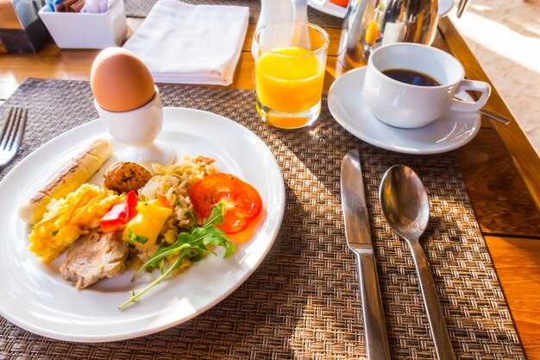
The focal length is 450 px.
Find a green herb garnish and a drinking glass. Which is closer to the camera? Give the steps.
Green herb garnish: at (187, 249), depth ≈ 30.9 cm
Drinking glass: at (290, 72), depth ≈ 42.6 cm
Compare the depths: 30.9 < 42.6
Answer: green herb garnish
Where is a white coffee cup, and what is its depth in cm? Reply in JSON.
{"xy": [414, 96], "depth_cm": 38.4}
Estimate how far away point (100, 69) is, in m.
0.346
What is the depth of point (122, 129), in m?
0.364
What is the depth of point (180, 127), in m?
0.422
